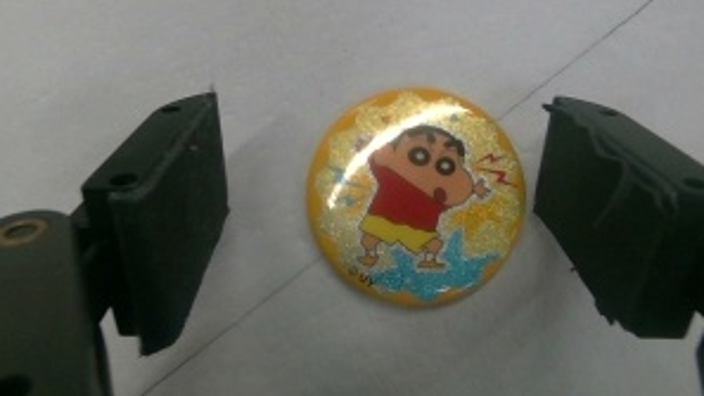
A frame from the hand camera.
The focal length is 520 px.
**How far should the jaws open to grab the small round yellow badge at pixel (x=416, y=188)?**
4.3 centimeters

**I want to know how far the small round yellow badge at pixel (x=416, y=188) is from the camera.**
10.1 centimeters

